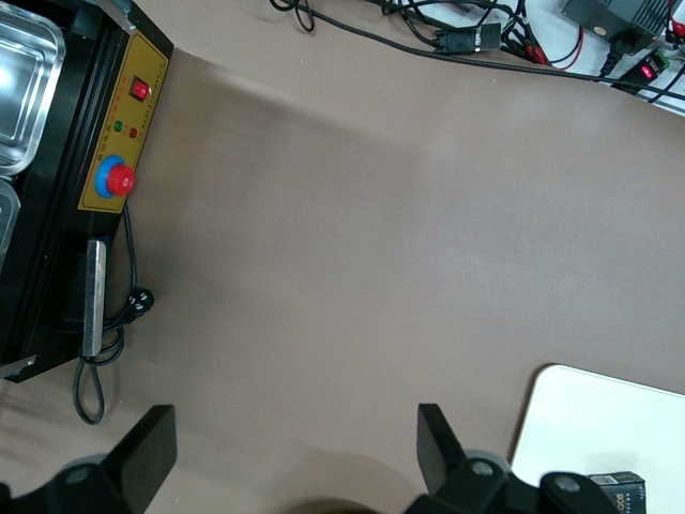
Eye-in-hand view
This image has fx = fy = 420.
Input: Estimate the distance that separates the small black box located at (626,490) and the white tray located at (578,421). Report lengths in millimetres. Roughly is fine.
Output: It comes to 109 mm.
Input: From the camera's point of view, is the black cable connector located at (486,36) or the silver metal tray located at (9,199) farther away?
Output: The black cable connector, by depth.
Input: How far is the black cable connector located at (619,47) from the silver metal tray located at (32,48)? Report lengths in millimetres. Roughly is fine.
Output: Somewhere around 707 mm.
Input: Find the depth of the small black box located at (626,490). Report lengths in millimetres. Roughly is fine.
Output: 593 mm, roughly.
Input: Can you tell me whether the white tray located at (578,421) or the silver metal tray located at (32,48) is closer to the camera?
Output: The silver metal tray is the nearer one.
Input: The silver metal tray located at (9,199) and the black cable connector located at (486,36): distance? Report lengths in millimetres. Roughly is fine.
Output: Straight line: 586 mm.
